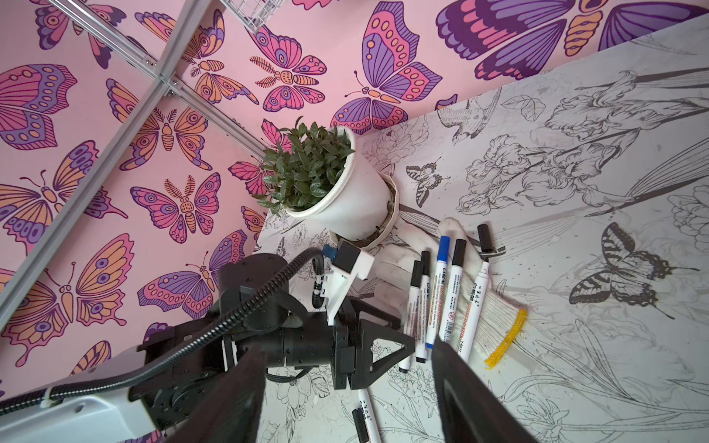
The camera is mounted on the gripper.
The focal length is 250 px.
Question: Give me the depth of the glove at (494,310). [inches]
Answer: I'd estimate 11.3 in.

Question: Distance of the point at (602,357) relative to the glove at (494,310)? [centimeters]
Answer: roughly 9.0 cm

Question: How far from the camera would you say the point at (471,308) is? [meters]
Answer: Close to 0.293 m.

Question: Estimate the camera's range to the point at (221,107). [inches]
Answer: The point at (221,107) sits about 28.5 in away.

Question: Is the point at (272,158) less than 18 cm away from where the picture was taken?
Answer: nope

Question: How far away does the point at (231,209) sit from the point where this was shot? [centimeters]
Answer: Around 77.8 cm.

